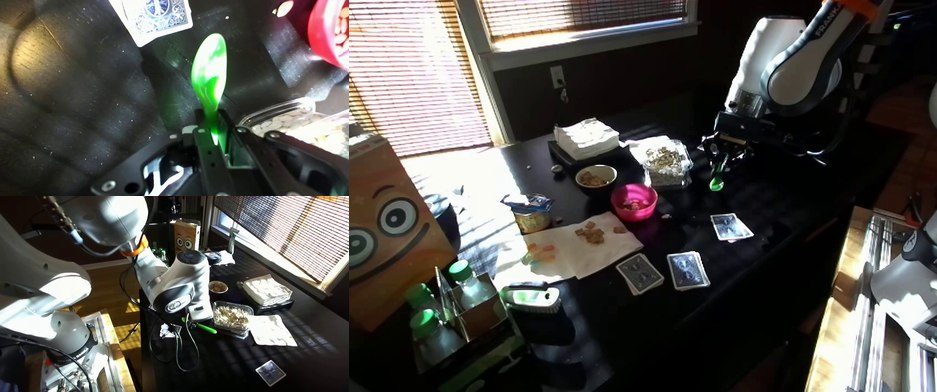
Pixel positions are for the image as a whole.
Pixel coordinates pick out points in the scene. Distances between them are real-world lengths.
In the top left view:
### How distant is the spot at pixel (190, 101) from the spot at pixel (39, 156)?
17.9 cm.

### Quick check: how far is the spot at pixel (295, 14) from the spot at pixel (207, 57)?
15.9 cm.

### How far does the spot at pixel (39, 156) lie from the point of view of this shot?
22.1 cm.

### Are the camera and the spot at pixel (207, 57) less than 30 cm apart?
Yep.

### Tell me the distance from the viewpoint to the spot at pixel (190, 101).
24.4 cm.

